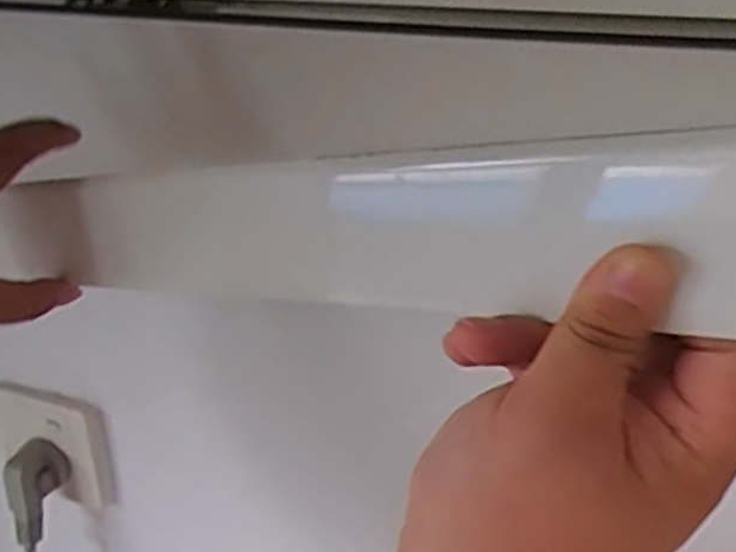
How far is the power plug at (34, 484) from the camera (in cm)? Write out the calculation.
Edge pixels: (60, 449), (18, 542)
True span ≈ 7.0 cm
Span in the image = sqrt((60 - 18)^2 + (542 - 449)^2) = 102 px
Focal length ≈ 880 px
Distance = focal length * true span / span in the image = 880 * 7.0 / 102 = 60.4 cm
